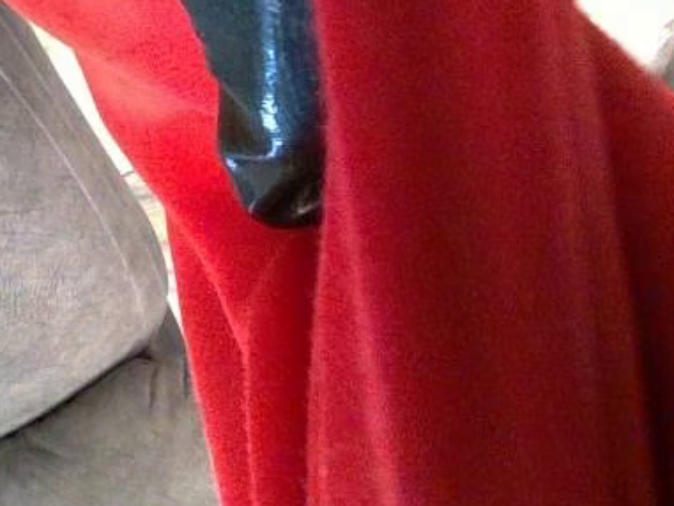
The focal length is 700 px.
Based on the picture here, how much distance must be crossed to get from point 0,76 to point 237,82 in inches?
14.79

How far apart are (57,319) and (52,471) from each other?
0.132 m

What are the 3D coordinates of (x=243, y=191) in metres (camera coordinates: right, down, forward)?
(-0.011, -0.007, 0.078)

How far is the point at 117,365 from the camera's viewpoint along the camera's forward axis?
1.893ft

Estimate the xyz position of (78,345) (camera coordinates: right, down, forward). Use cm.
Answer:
(-19.5, 7.0, 52.1)

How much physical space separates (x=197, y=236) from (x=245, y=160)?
0.035 metres

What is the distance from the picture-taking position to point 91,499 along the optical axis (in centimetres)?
53.7

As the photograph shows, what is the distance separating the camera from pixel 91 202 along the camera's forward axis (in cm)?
48.6

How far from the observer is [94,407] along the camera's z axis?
1.809 ft

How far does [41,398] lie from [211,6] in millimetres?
534

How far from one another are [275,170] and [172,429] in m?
0.527

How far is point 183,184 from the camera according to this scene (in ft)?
0.345

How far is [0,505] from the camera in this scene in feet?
1.718

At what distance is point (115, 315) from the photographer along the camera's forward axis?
545 mm

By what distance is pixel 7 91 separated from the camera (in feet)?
1.269

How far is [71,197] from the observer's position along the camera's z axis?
0.459 meters

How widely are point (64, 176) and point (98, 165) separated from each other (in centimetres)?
4.8

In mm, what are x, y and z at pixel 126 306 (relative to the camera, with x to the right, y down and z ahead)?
(-169, 43, 555)
